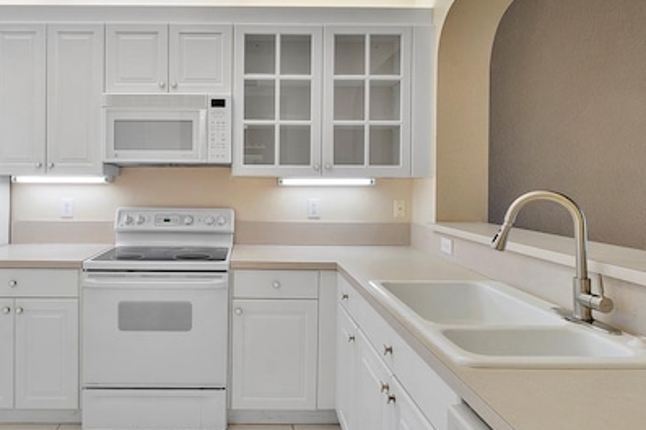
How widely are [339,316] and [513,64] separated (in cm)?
178

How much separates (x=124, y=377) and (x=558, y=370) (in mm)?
1971

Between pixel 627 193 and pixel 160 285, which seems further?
pixel 627 193

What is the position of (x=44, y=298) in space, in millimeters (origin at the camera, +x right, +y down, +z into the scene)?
(-1434, 432, 2223)

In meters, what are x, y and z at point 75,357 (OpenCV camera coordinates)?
(-1.27, 0.73, 2.26)

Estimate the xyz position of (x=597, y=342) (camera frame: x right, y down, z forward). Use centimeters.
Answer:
(68, 31, 131)

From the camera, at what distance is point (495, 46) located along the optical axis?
9.28ft

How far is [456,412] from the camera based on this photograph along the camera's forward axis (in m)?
1.01

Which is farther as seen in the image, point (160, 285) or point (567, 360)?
point (160, 285)

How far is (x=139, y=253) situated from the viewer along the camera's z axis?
2544 millimetres

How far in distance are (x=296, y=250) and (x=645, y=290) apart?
1.78 metres

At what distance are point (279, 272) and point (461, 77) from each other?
58.2 inches

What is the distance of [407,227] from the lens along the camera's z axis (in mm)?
3109

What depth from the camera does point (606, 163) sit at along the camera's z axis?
2.92 m

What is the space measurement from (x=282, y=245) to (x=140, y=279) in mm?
979

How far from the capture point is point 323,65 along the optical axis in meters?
2.64

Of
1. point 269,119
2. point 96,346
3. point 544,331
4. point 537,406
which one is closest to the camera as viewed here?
point 537,406

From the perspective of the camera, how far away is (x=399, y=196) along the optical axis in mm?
3101

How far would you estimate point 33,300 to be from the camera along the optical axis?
7.26 feet

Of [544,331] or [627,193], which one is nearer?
[544,331]

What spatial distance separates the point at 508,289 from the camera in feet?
5.94

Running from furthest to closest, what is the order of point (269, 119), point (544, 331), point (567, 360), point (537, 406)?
point (269, 119) > point (544, 331) > point (567, 360) > point (537, 406)

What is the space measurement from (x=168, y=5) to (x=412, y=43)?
1.44m
